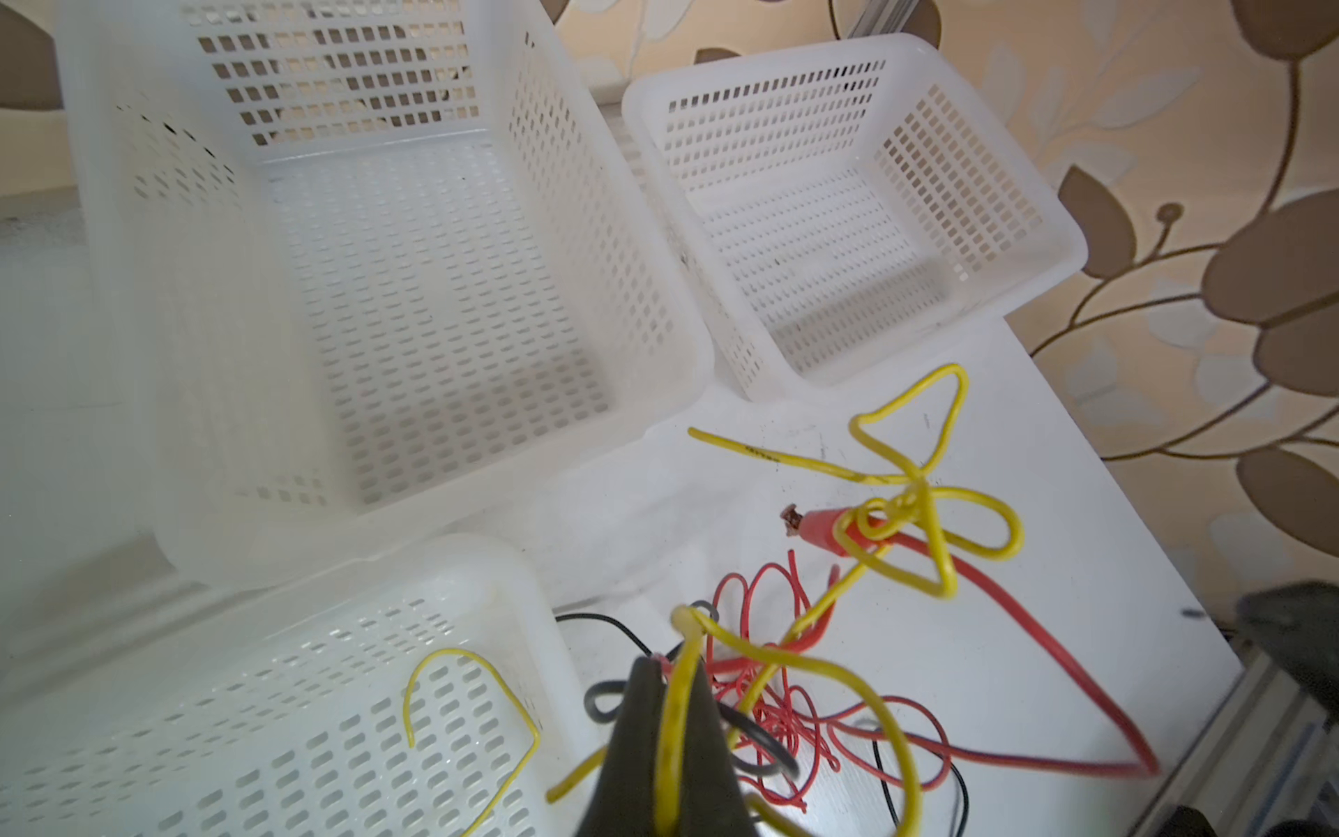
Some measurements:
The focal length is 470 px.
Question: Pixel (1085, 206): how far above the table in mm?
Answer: 78

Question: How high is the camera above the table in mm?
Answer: 334

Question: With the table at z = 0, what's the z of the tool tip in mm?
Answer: 231

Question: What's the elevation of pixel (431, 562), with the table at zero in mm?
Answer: 104

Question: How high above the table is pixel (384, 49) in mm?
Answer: 64

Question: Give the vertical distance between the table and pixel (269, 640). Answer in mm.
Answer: 100

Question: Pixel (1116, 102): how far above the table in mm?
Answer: 141

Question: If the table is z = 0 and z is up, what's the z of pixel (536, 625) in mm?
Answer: 104

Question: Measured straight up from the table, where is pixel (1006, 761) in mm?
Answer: 0

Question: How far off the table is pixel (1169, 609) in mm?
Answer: 0

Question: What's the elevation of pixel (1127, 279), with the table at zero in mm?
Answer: 69

